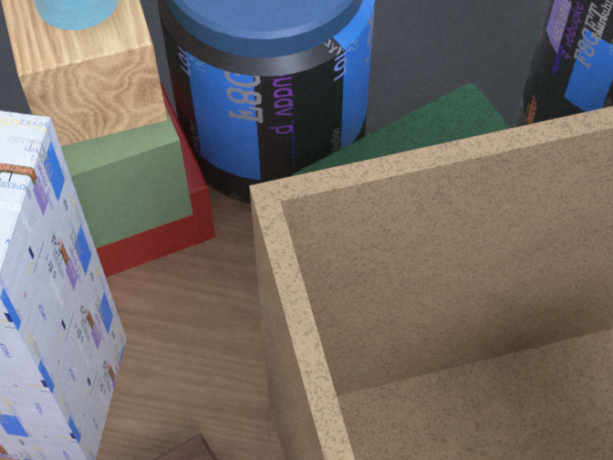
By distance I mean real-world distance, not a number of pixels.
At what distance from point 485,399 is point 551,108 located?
0.126m

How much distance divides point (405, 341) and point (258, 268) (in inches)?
3.85

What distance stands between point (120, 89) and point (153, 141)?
0.027 metres

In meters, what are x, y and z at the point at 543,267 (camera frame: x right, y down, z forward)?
(0.088, 0.014, 0.419)

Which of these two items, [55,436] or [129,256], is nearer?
[55,436]

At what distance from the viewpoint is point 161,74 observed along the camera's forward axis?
0.568m

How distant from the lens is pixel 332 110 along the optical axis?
47.2cm

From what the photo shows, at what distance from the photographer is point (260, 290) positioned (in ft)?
1.264

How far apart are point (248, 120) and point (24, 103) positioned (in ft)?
0.496

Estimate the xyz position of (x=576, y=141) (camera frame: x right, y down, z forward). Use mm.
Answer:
(82, -27, 344)

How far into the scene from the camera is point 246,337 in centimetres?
49.5

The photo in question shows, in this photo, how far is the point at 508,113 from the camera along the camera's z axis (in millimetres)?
555

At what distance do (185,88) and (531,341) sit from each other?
0.181 metres

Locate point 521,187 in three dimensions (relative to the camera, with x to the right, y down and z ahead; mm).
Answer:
(69, -14, 361)

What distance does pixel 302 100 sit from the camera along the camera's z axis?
1.493 ft

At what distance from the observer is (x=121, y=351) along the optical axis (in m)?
0.488

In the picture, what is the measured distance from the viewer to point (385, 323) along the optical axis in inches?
16.75

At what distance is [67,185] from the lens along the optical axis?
1.236ft

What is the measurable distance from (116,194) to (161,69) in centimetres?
14.7
